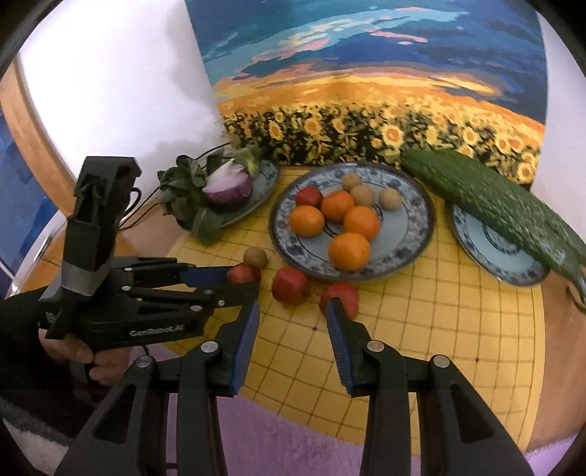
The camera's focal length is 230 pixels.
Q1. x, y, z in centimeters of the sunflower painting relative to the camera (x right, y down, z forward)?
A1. [2.9, -20.8, 23.0]

